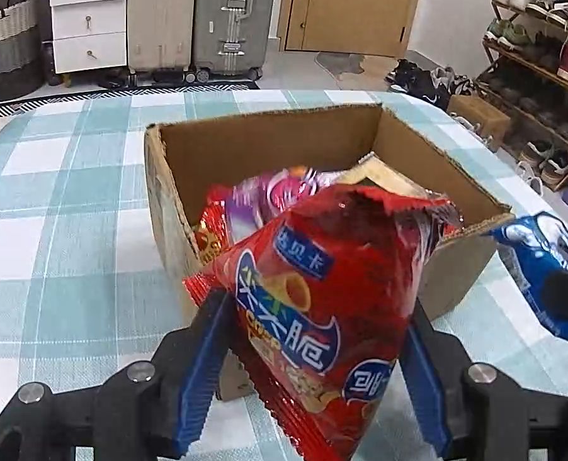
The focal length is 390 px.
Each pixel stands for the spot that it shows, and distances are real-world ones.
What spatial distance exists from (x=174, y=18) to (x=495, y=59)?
203.9 cm

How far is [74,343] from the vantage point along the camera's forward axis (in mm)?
315

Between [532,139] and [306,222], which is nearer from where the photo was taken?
[306,222]

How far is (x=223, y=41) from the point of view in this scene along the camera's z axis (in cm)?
177.4

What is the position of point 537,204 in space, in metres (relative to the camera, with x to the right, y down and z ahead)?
(0.435, -0.037, 0.564)

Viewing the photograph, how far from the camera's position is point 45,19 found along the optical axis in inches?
63.40

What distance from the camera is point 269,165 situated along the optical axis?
0.385m

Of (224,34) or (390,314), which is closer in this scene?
(390,314)

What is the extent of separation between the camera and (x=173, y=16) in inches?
64.09

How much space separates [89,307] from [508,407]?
37.5cm

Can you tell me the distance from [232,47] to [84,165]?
1538mm

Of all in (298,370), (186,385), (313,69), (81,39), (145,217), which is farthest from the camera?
(313,69)

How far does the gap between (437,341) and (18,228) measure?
49.1cm

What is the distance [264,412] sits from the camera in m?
0.297

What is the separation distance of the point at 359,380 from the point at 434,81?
2603 millimetres

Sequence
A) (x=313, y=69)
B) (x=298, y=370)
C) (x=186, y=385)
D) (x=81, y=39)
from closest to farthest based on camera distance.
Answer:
(x=186, y=385), (x=298, y=370), (x=81, y=39), (x=313, y=69)

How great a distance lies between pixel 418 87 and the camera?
2.318 meters

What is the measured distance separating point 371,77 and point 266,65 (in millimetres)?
752

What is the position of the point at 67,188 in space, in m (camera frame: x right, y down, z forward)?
(-0.301, -0.052, 0.473)

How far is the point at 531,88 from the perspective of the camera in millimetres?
1742

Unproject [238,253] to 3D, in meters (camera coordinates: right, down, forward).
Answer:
(-0.014, 0.007, 0.117)

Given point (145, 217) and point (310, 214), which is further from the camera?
point (145, 217)

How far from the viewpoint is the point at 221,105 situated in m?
0.686
